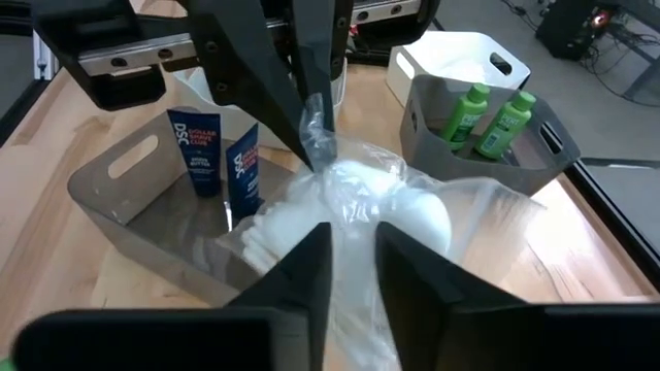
how far away is the spot at (x=595, y=94) from the camera in this shot
1. 263 cm
2. 545 cm
3. 127 cm
4. 1129 cm
=> 1
Let me know whether the spot at (x=352, y=105) is farther from the camera than 95 cm.
1. Yes
2. No
=> 2
Tell me the distance from the viewpoint to the spot at (x=580, y=113).
1. 502 cm
2. 113 cm
3. 239 cm
=> 3
what is distance of the spot at (x=86, y=229) to the camera
1. 32 cm
2. 20 cm
3. 12 cm
=> 1
How much distance separates the camera from the spot at (x=493, y=153)?
1. 90 cm
2. 47 cm
=> 2
